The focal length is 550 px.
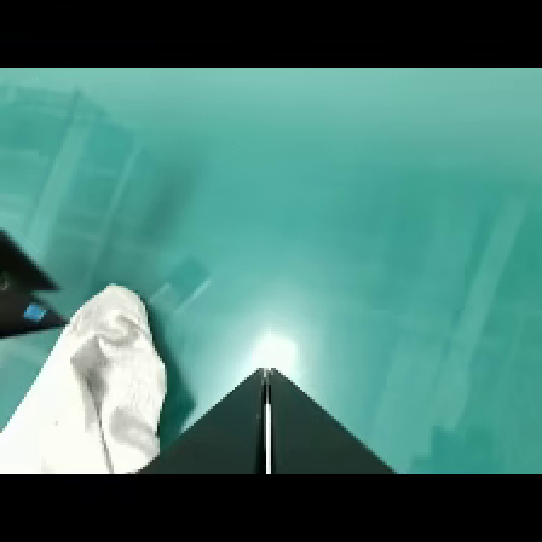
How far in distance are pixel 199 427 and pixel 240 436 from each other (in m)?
0.010

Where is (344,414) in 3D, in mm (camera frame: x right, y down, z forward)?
(93, 97, 471)

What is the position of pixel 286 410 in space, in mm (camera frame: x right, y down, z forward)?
(13, 27, 135)

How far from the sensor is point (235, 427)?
12.4cm

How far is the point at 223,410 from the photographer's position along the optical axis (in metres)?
0.135

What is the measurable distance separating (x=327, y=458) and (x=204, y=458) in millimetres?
24

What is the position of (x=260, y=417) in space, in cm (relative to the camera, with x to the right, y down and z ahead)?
(0.6, 2.8, 13.5)

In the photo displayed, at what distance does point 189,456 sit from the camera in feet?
0.361

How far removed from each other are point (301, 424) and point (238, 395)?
0.024 m

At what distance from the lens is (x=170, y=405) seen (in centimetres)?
52.1

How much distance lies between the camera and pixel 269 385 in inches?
6.06

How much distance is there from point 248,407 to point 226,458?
28 millimetres

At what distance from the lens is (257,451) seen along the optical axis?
13.2 cm

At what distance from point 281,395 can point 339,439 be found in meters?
0.029

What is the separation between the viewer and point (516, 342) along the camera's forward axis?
0.430 metres

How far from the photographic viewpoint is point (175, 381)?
0.525 metres

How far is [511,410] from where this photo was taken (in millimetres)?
423

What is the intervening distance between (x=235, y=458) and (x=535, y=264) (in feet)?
1.334
